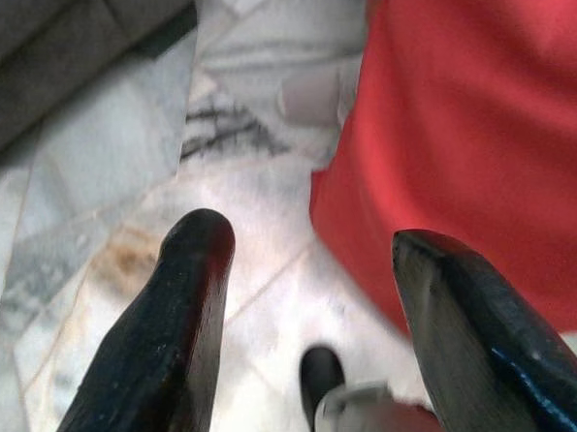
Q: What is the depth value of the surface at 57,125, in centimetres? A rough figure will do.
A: Around 76 centimetres.
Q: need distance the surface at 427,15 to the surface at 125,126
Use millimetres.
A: Straight line: 630 millimetres.
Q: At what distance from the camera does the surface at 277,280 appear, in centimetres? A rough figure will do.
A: Roughly 66 centimetres from the viewpoint.
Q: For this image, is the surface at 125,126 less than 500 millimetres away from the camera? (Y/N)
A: N.
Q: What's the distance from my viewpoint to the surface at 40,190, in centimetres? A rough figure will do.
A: It's 73 centimetres away.
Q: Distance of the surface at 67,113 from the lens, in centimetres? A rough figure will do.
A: About 77 centimetres from the camera.
